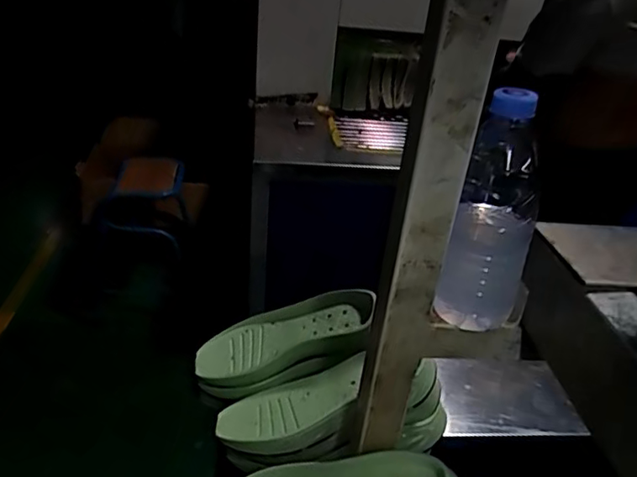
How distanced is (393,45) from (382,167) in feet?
1.404

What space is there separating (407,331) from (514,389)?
1.467ft

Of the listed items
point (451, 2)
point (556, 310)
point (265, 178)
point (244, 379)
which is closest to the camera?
point (451, 2)

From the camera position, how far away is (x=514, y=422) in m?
0.776

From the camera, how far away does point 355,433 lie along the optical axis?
0.637 meters

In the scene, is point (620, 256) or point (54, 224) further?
point (54, 224)

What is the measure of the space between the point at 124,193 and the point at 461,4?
192.5 cm

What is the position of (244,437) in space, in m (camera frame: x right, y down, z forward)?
(-0.082, 0.223, 0.634)

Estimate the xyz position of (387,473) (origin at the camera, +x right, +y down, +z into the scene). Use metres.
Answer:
(0.065, 0.220, 0.530)

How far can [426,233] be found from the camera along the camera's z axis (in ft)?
1.432

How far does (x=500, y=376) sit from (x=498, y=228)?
1.639ft

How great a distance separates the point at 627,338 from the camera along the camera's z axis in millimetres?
358

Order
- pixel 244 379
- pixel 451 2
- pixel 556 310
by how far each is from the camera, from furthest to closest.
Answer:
pixel 244 379 > pixel 556 310 > pixel 451 2

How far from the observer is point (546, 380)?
83.1cm

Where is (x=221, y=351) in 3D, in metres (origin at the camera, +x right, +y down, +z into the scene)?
(-0.133, 0.154, 0.773)

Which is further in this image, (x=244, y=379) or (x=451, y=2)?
(x=244, y=379)

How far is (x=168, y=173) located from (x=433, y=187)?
1746 millimetres

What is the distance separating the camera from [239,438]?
2.100 feet

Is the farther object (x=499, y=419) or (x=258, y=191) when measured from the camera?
(x=258, y=191)

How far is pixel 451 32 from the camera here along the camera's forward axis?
1.274ft

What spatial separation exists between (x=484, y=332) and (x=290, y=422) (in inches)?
11.28

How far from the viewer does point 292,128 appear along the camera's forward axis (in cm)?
173.5

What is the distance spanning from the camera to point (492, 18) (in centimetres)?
35.3
